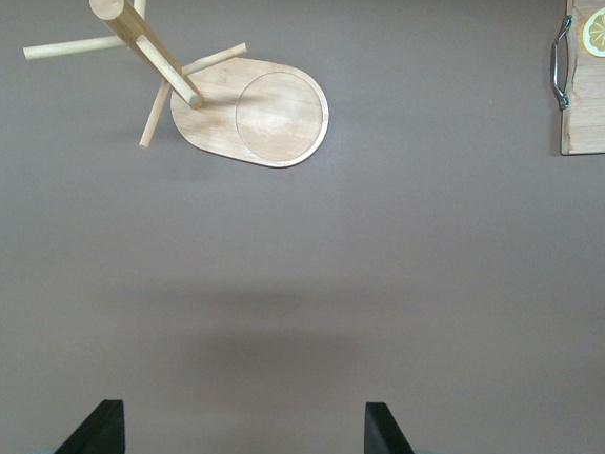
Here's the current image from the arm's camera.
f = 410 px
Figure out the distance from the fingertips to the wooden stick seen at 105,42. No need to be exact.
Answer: 0.32 meters
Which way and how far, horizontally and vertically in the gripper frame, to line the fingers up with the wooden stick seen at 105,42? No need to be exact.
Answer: 0.13 meters left and 0.22 meters up
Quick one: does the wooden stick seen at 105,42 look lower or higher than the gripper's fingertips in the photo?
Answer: higher
